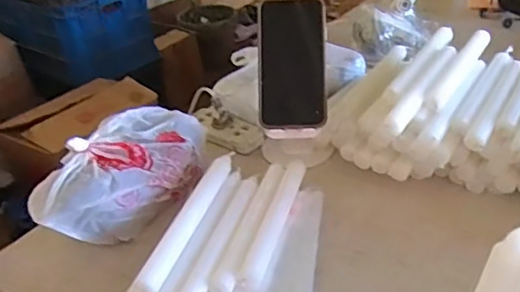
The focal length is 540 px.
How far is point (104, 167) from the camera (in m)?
0.562
